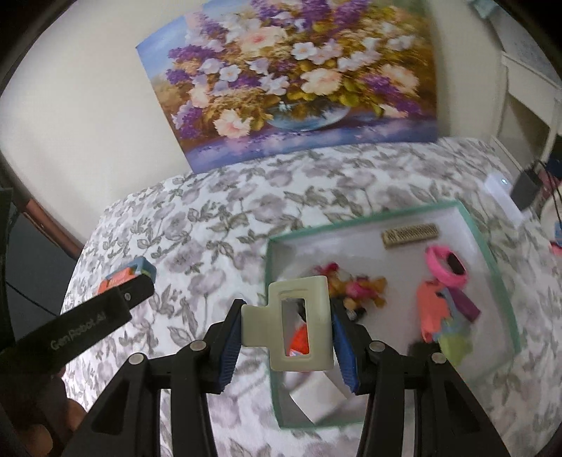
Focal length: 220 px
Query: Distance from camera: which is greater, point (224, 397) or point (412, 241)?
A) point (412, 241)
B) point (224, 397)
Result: A)
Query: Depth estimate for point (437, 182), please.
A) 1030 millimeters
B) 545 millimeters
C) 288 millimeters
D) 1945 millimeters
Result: C)
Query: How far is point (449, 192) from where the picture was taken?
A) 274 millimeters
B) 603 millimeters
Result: A)
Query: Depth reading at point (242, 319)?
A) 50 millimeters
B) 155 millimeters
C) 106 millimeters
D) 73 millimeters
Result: C)
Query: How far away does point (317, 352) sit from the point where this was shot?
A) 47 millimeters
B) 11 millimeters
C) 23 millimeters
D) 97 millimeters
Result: D)
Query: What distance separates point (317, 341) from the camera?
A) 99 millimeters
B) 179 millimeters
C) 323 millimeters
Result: A)
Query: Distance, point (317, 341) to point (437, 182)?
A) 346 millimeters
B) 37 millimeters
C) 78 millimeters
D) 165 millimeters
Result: A)
